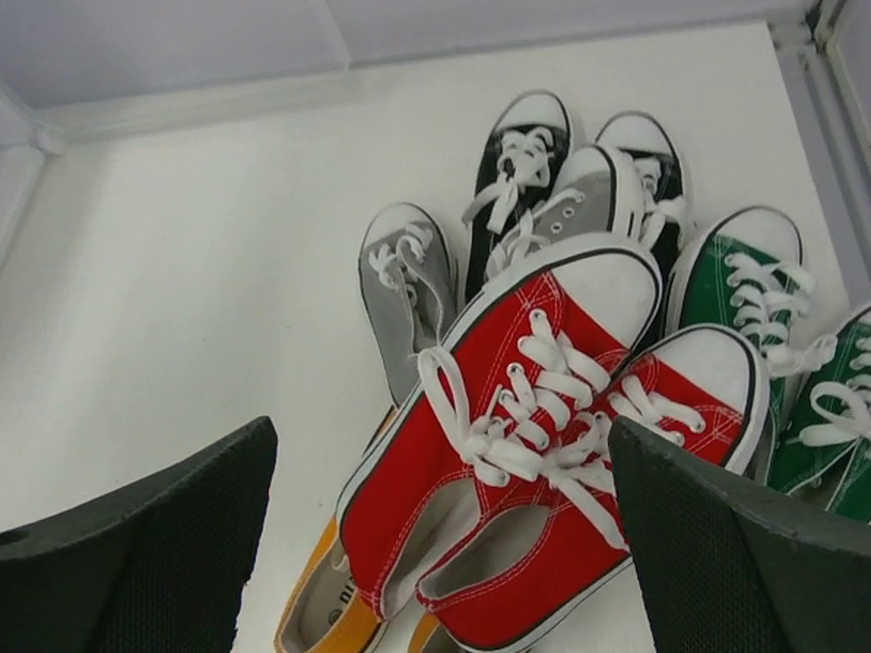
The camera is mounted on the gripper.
Q1. Which side edge of the image, right or left, would the green sneaker located at <846, 455> reach first if pushed sideways along the shortest route out?
A1. right

Q2. Suppose the green sneaker located at <846, 455> and the red shoe located at <547, 332> swapped spots. In the image, which side of the green sneaker located at <846, 455> would the red shoe located at <547, 332> then be on: right or left?
A2. right

Q3. If a divider is placed between the grey shoe located at <405, 262> and the red shoe located at <547, 332>, on which side of it in the image does the red shoe located at <547, 332> end up, left or right?
A3. right

